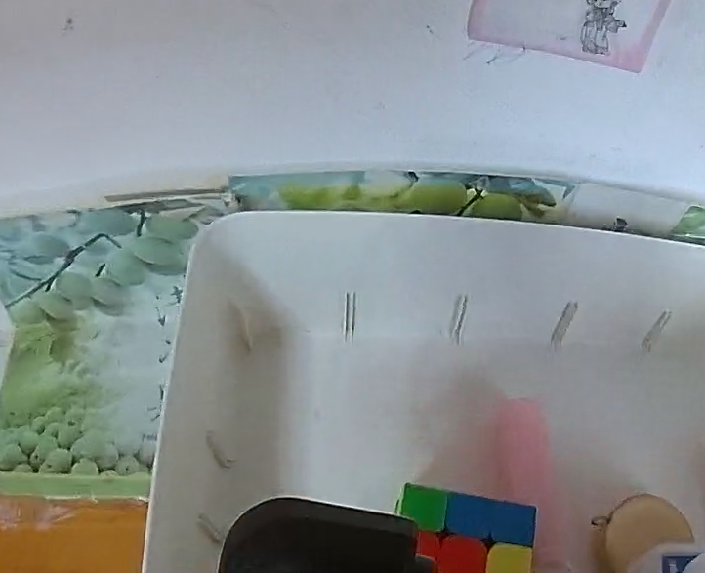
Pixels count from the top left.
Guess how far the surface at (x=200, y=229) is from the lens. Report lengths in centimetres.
28.0 centimetres

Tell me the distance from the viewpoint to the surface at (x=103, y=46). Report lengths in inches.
8.1 inches

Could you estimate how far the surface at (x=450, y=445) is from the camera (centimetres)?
28.9 centimetres

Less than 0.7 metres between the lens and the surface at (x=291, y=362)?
Yes

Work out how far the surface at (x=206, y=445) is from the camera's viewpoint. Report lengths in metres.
0.244 metres

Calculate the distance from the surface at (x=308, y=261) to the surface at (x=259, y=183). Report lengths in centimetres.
4.6 centimetres

